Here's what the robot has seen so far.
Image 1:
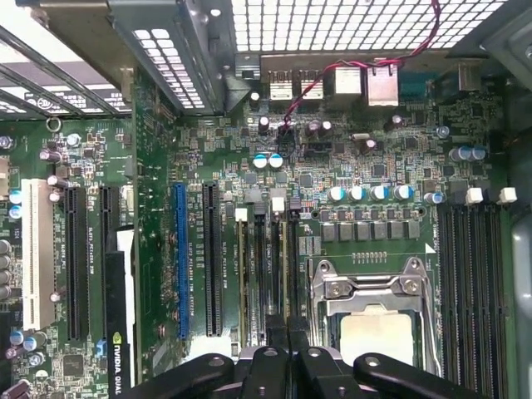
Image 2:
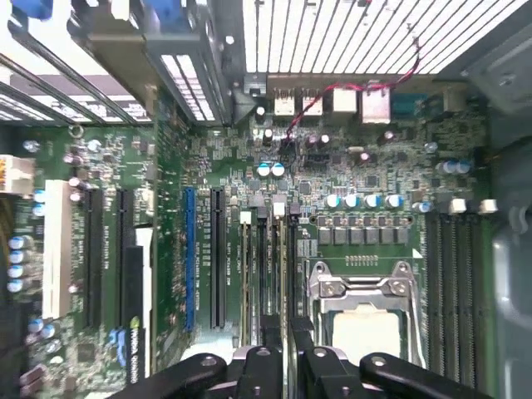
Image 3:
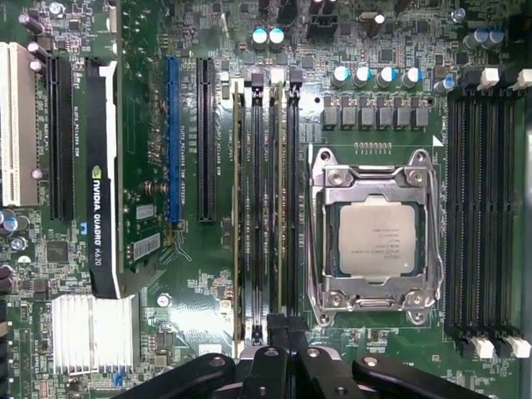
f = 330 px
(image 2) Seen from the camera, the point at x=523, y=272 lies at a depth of 21 cm.
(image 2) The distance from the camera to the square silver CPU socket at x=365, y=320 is 21 cm.
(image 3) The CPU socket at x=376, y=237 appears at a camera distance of 18 cm.
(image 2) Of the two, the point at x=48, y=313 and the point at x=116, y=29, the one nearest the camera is the point at x=116, y=29.
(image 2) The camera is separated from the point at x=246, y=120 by 22 cm.
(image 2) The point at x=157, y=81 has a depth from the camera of 15 cm.
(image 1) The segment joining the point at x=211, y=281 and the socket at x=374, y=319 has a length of 10 cm.
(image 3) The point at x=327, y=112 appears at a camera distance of 18 cm.
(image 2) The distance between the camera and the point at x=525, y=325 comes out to 20 cm.
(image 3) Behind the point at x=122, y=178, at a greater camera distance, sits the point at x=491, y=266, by 7 cm.
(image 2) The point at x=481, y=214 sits 21 cm from the camera.
